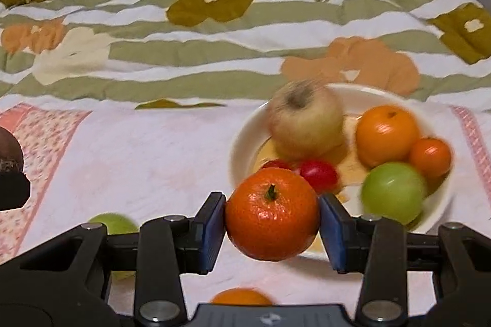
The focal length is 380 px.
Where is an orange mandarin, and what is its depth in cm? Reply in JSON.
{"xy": [272, 213], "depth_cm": 12.4}
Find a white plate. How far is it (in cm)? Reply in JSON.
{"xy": [244, 135], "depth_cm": 35.4}
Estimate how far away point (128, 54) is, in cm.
86.1
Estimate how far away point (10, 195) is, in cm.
14.6
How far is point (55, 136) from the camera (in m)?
0.418
